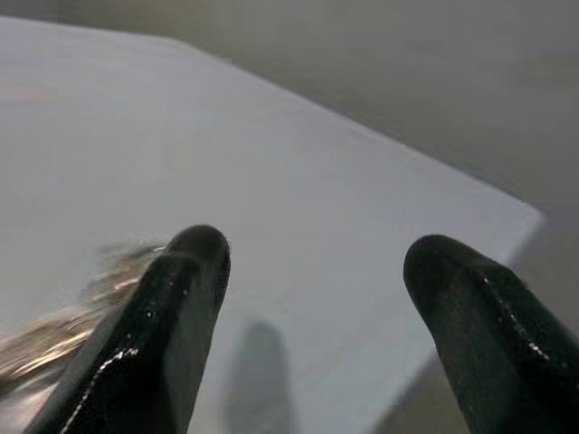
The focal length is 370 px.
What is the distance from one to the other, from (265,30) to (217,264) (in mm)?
924

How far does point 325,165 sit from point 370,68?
1.932ft

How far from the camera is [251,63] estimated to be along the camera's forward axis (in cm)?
92.3

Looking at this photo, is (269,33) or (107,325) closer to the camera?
(107,325)

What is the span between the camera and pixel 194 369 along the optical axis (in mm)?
74

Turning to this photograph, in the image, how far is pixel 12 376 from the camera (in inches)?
5.12

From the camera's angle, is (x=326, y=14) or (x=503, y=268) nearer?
(x=503, y=268)

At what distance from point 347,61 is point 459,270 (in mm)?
879

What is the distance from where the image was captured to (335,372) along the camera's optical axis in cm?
16.7

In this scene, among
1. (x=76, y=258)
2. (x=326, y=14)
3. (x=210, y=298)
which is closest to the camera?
(x=210, y=298)

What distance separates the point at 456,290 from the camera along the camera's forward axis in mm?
79

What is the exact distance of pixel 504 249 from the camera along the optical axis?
30.7 centimetres

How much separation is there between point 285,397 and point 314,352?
2.8cm

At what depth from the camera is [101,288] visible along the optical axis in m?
0.17

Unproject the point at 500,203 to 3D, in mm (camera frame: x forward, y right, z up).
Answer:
(396, 226, 13)

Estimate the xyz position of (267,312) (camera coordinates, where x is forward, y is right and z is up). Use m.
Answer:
(0.188, -0.013, -0.049)

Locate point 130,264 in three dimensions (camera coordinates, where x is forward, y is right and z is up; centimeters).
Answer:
(19.3, -8.6, -2.6)

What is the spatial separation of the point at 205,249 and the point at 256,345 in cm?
9.9

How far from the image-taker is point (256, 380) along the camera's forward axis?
0.509ft

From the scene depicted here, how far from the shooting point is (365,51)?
2.828ft

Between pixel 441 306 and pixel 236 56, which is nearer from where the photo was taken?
pixel 441 306

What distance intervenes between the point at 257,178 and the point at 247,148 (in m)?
0.07

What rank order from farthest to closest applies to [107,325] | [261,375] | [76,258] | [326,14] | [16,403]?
1. [326,14]
2. [76,258]
3. [261,375]
4. [16,403]
5. [107,325]
